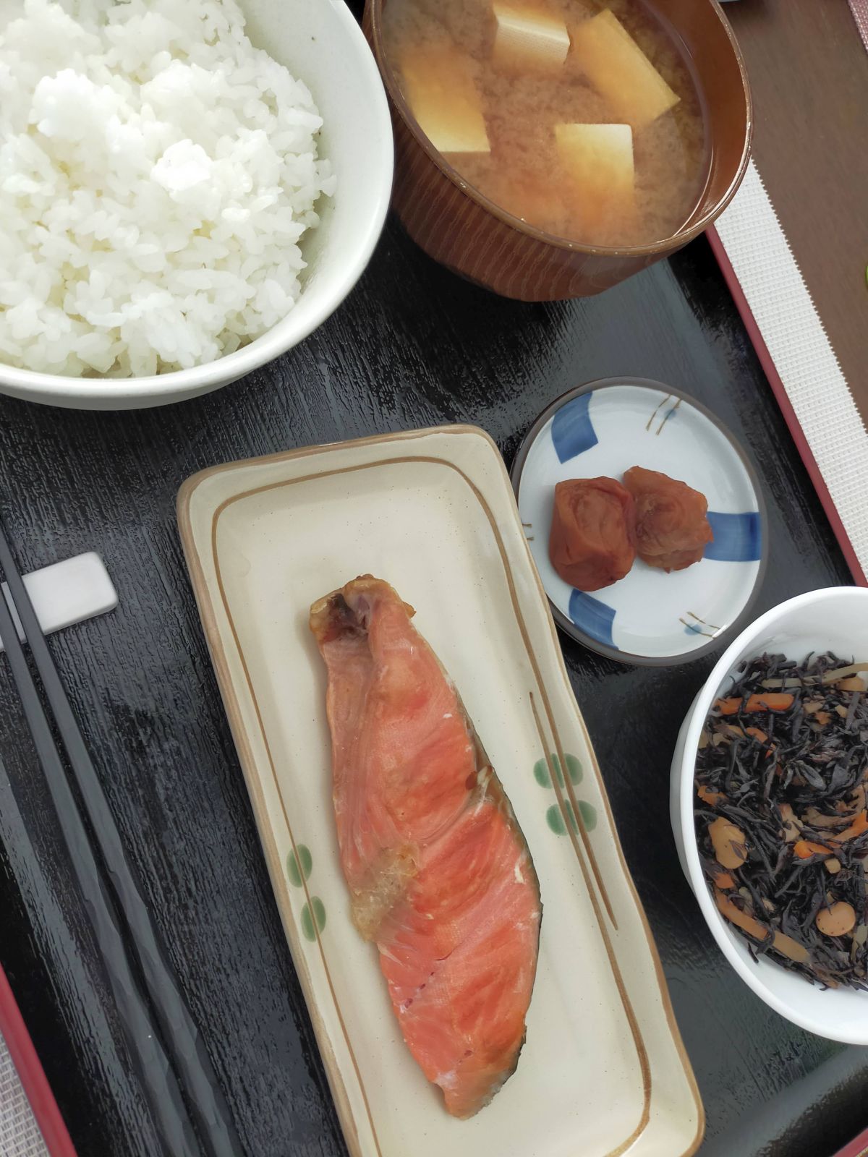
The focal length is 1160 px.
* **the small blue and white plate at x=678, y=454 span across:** 0.093 metres.
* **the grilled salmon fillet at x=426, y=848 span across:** 0.049 metres.
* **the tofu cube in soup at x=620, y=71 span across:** 0.017 metres.
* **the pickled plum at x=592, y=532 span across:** 0.025 metres.
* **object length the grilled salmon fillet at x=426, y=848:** 0.151 metres.
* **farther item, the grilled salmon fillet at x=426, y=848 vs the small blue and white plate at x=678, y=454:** The small blue and white plate.
